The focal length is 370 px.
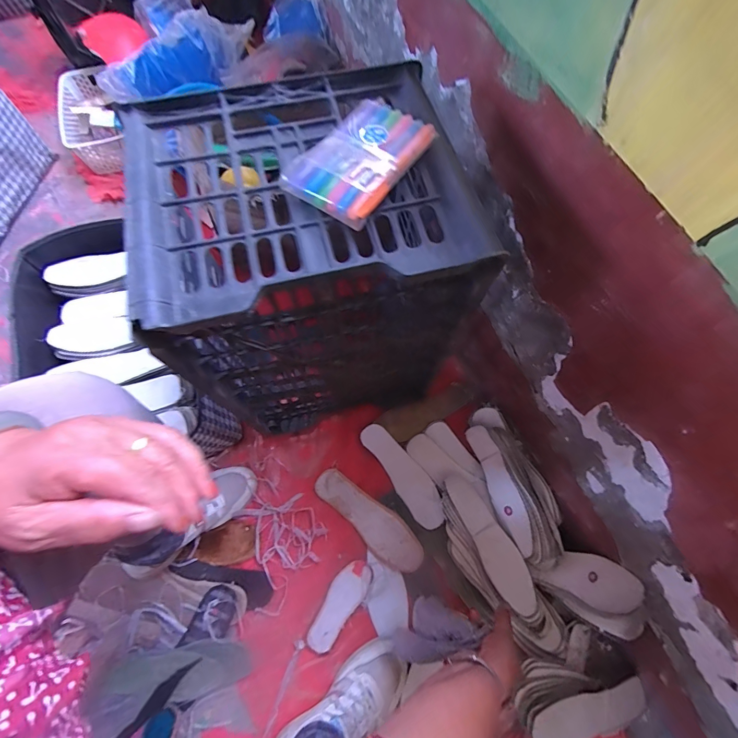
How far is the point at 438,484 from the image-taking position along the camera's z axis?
2.218ft

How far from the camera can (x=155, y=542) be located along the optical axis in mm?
516

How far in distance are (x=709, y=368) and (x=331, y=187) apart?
14.75 inches

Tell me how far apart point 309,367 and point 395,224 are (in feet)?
0.718

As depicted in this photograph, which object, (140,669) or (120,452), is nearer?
(120,452)

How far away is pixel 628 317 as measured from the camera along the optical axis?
0.379m

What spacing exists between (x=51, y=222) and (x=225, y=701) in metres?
1.145

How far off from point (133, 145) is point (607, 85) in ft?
1.454

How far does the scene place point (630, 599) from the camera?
48.8 cm

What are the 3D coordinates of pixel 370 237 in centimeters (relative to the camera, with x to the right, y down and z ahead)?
(0.2, -12.2, 33.9)

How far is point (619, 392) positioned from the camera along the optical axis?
0.427 metres

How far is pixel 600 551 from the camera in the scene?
561 millimetres

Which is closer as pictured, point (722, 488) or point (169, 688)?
point (722, 488)

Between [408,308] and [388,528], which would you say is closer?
[408,308]

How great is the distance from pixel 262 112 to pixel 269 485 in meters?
0.579

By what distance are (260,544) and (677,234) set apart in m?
0.709

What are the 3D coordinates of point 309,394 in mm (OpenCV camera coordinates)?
(-98, 42, 608)

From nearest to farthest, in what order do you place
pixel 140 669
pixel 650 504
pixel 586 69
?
pixel 586 69, pixel 650 504, pixel 140 669

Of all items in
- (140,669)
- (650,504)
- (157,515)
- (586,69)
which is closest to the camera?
(157,515)

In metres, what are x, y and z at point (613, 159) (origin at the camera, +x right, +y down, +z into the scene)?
(0.225, -0.193, 0.338)

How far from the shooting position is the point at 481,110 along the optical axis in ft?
1.571

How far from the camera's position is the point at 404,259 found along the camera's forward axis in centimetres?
33.3

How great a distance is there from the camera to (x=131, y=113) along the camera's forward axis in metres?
0.382
